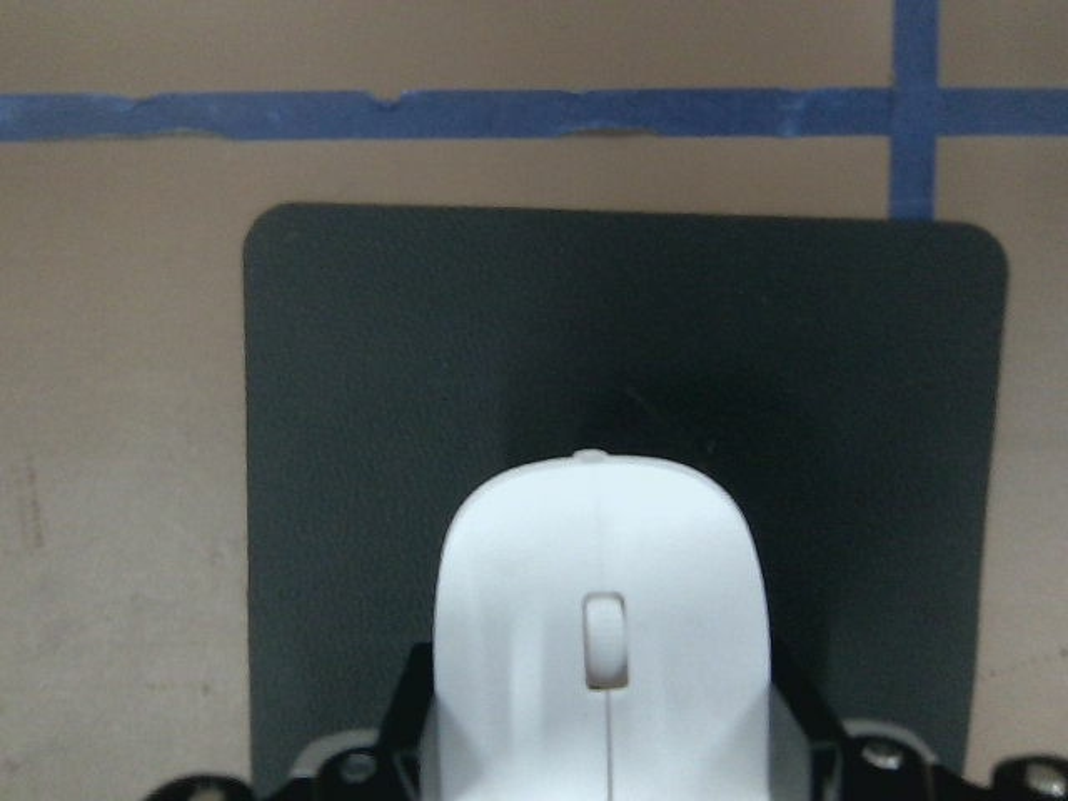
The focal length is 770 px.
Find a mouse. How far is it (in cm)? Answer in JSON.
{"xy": [603, 643], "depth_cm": 12.6}
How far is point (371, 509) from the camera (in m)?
0.17
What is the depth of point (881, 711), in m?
0.18
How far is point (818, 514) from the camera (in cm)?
17.6
